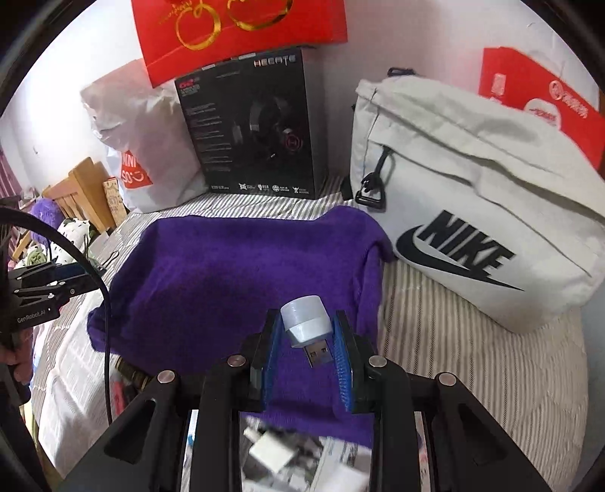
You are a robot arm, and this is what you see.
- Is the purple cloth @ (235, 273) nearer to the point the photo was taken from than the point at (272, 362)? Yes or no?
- no
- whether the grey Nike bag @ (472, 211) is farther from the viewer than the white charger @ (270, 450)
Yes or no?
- yes
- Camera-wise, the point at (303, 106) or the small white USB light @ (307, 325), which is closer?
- the small white USB light @ (307, 325)
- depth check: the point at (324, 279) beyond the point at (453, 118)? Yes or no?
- yes
